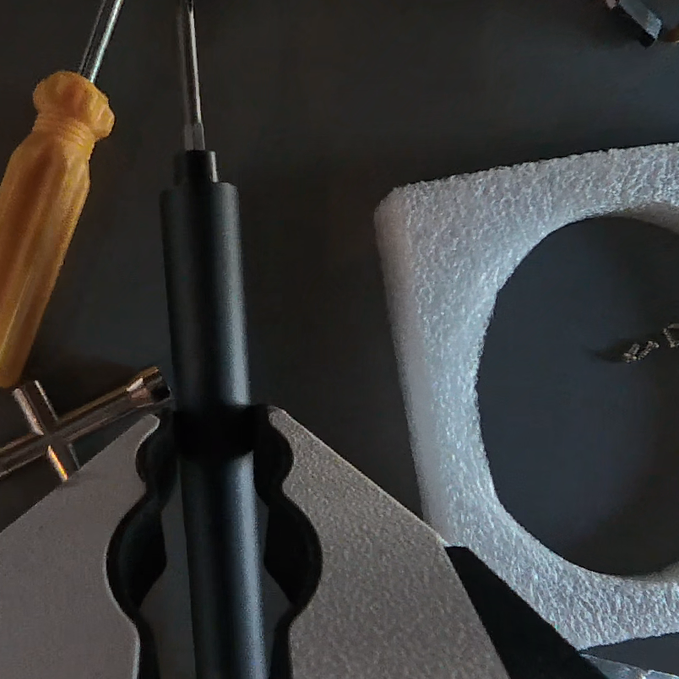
Input: What's the camera depth reading for the spot at pixel <33, 625>?
A) 7 centimeters
B) 2 centimeters
C) 4 centimeters
Output: A) 7 centimeters
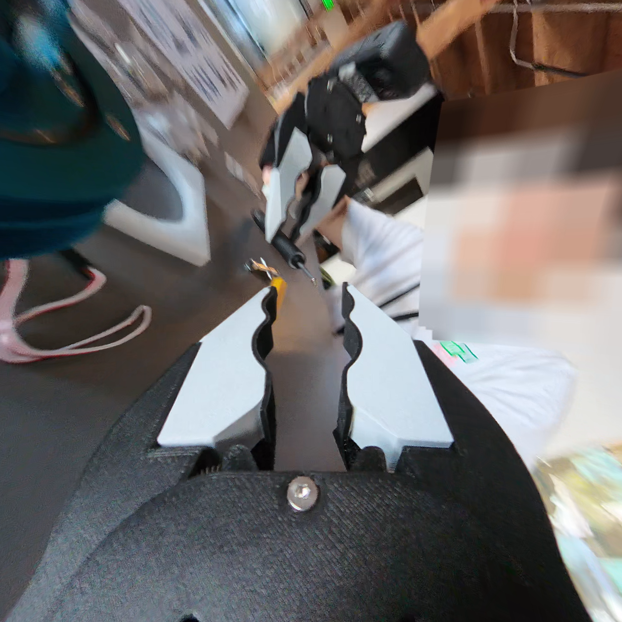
Input: What's the camera depth reading for the spot at pixel <338, 241>?
A) 31 centimeters
B) 16 centimeters
C) 61 centimeters
Output: C) 61 centimeters
